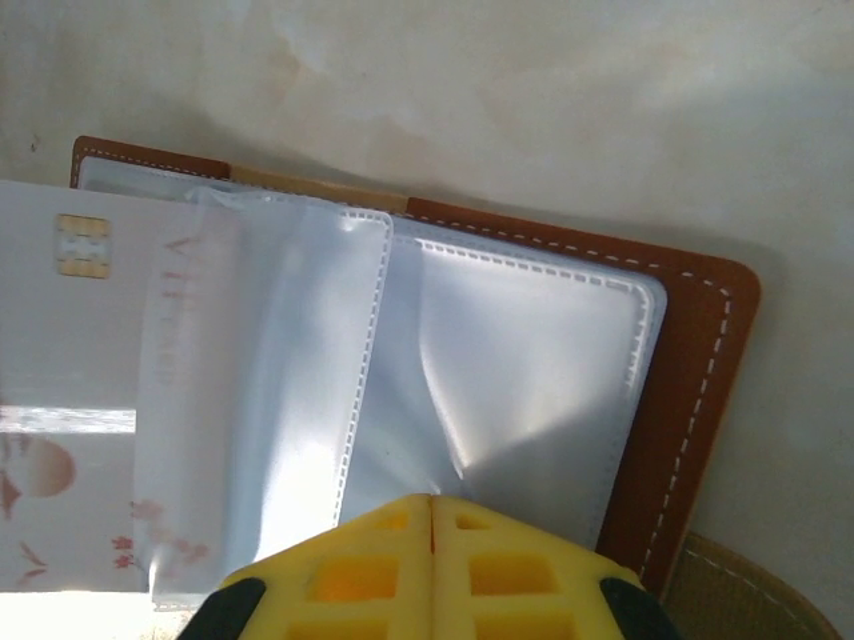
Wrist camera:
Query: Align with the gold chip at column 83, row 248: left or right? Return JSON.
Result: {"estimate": "left"}
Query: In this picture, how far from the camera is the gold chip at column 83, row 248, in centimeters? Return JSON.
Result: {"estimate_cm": 9.2}
